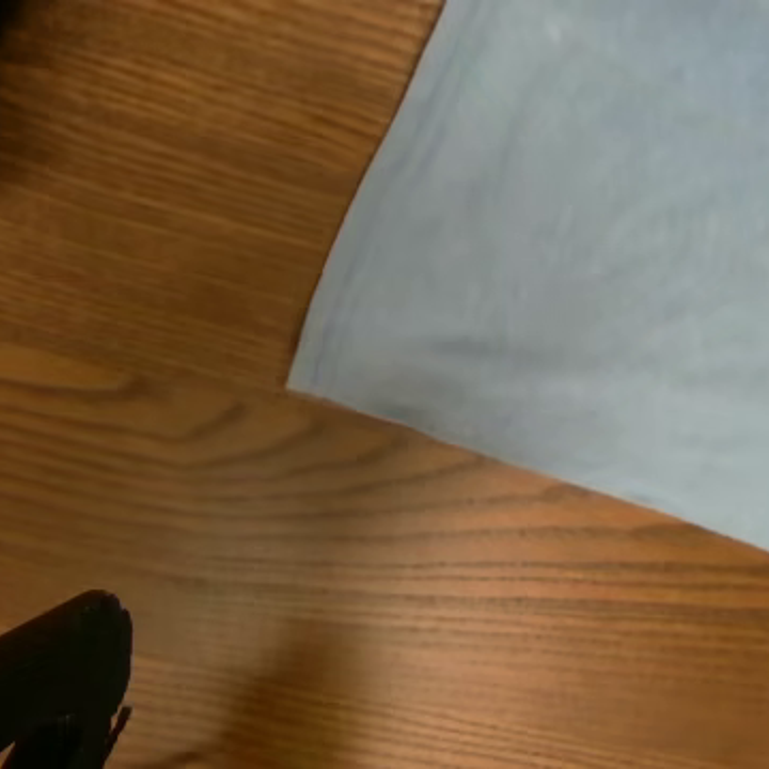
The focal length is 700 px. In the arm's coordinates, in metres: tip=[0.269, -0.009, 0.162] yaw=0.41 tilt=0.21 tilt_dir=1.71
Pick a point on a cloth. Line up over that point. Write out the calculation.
Cloth: pixel (731, 278)
Spot straight below the gripper: (433, 361)
Error right in the image: about 0.111 m
Error up in the image: about 0.032 m
Image right, in the arm's axes = (cos(yaw), sin(yaw)) = (cos(0.41), sin(0.41)) = (0.917, 0.399)
Image up, in the arm's axes = (-sin(yaw), cos(yaw)) = (-0.399, 0.917)
Move = error right * image right + error up * image up = 0.111 * (0.917, 0.399) + 0.032 * (-0.399, 0.917) = (0.089, 0.074) m
Target = tip + move = (0.269, -0.009) + (0.089, 0.074) = (0.358, 0.065) m
Length of the move = sqrt(0.089^2 + 0.074^2) = 0.116 m
Lined up before moving (within 0.02 m)? 0.116 >= 0.02, so no
